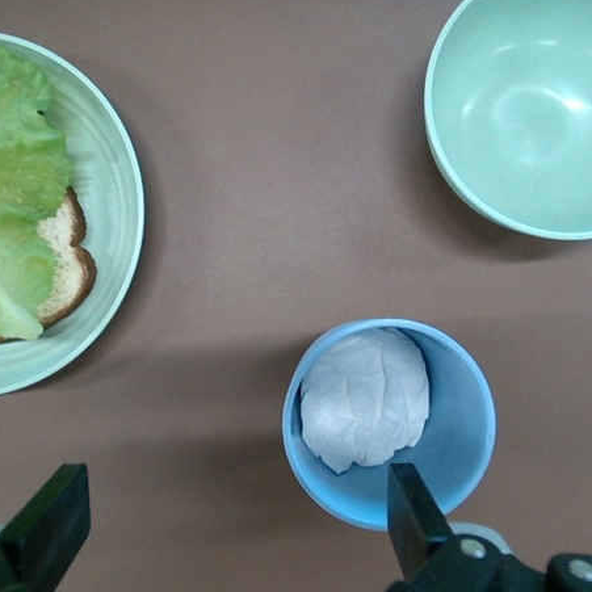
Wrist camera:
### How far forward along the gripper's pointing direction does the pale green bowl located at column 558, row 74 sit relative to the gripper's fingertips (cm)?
about 12.2cm

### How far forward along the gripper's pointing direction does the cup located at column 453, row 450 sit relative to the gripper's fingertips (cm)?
about 4.8cm

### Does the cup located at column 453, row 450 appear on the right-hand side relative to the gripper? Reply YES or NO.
YES

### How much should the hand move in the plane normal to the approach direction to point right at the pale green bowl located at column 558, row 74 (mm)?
right: 164mm; up: 164mm

